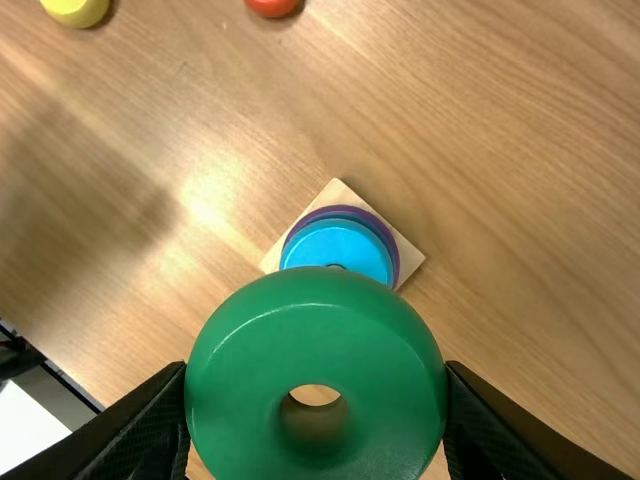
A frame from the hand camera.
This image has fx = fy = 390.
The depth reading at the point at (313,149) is 28 cm.
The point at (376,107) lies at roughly 28 cm from the camera.
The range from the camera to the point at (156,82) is 29 cm.
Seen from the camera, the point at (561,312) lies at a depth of 28 cm.
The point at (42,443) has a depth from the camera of 33 cm.
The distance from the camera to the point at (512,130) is 27 cm.
